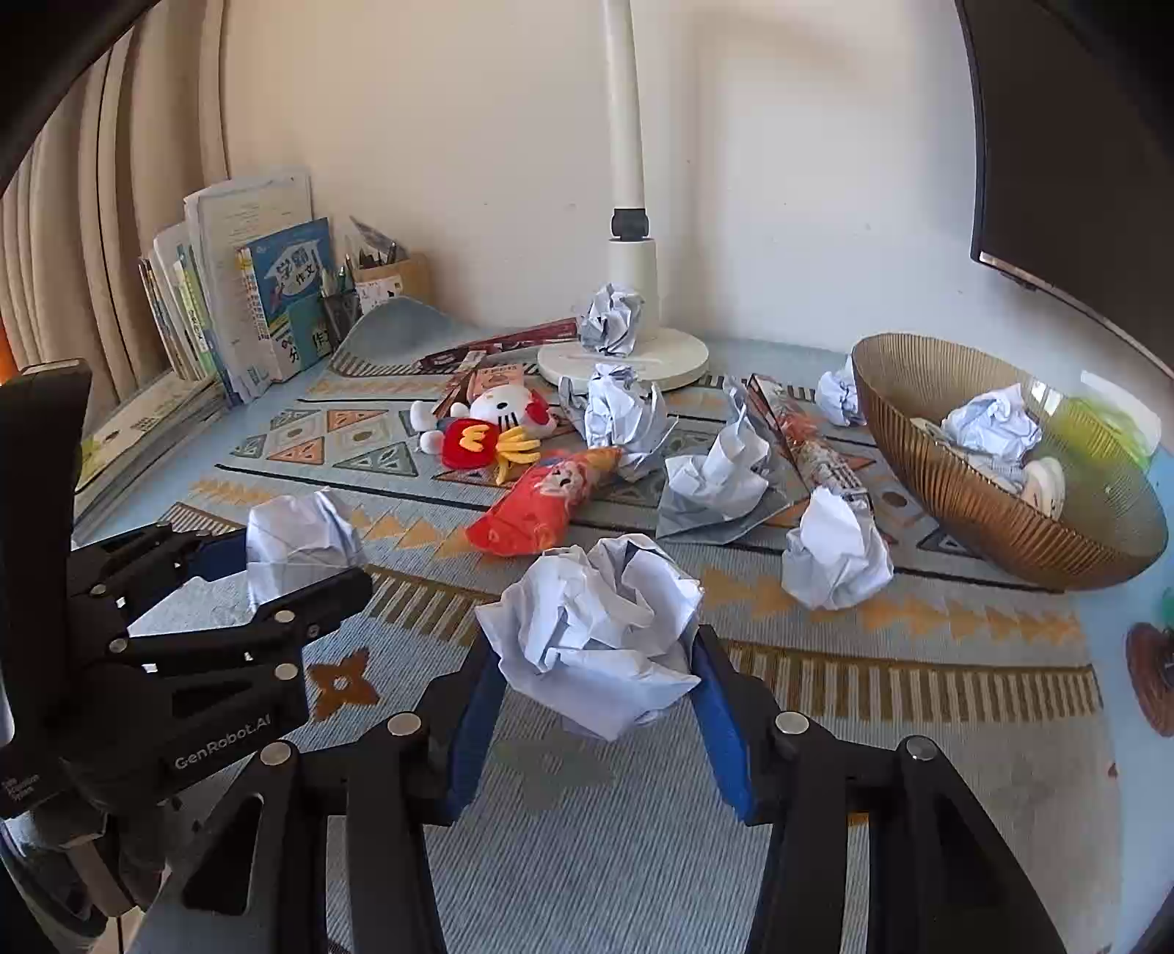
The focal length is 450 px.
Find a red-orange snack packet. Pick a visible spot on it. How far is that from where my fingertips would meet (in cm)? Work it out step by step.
Where the fingertips would meet: pixel (595, 645), depth ≈ 12.9 cm
Red-orange snack packet: pixel (532, 518), depth ≈ 20.6 cm
Ahead = object depth - fingertip depth = 20.6 - 12.9 = 7.7 cm
Right of the fingertips ≈ -2.8 cm
Down from the fingertips ≈ -3.7 cm
Straight-line distance = √(ahead² + right² + down²) = √(7.7² + (-2.8)² + (-3.7)²) = 9.0 cm
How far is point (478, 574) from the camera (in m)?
0.22
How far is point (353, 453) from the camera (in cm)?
32.0
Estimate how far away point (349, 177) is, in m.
0.42
